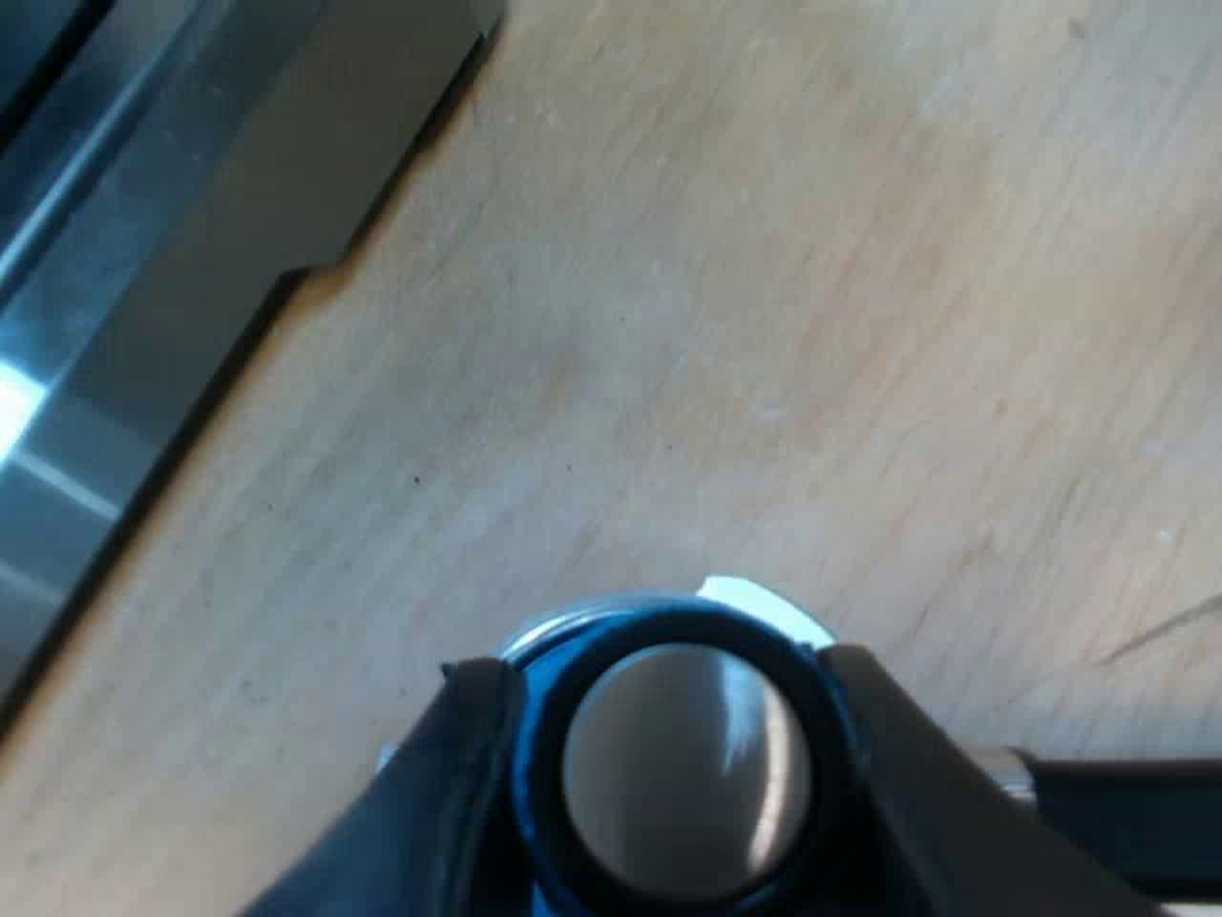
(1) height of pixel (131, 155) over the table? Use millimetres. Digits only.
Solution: 57
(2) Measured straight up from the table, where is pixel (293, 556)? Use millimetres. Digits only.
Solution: 0
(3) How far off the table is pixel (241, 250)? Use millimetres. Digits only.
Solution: 37
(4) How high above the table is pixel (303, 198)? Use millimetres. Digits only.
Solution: 32
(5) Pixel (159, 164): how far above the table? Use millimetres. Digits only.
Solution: 55
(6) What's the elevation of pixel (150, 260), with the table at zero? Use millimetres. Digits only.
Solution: 50
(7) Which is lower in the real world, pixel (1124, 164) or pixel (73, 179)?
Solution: pixel (1124, 164)
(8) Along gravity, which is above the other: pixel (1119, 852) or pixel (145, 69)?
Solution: pixel (145, 69)
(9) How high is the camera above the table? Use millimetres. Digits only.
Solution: 212
